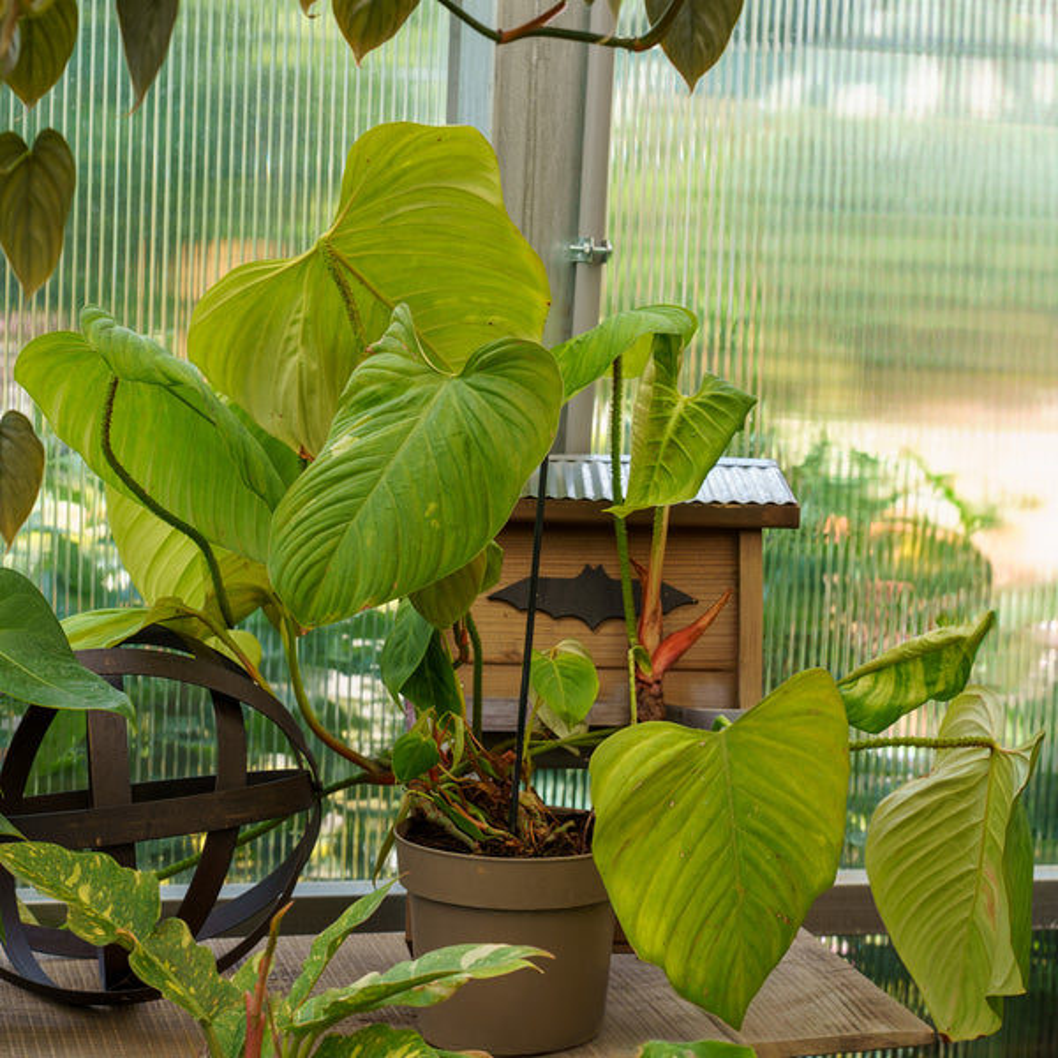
As seen in the photo, which lies farther from the camera: the large green leaf near 365,275 or the wooden birdhouse near 595,586? Answer in a sentence.

The wooden birdhouse is the more distant one.

Tell me the distance from the camera to the beige plastic pot near 514,917. Answer in feet. Tell me briefly.

About 4.1 feet from the camera.

Compare the depth of the yellow-green leaf near 958,871 and the spot at pixel 854,96; which is closer to the camera? Answer in a sentence.

That would be the yellow-green leaf near 958,871.

How much farther off is the spot at pixel 1023,591 than the spot at pixel 328,342, in feet? Tell me briefly.

1.4 feet.

Measure the straight-line distance from the wooden birdhouse near 595,586 to the yellow-green leaf near 958,871. Answer in feet. Tell me briefly.

Roughly 1.3 feet.

Distance of the spot at pixel 247,43 from camera < 2.6 feet?

no

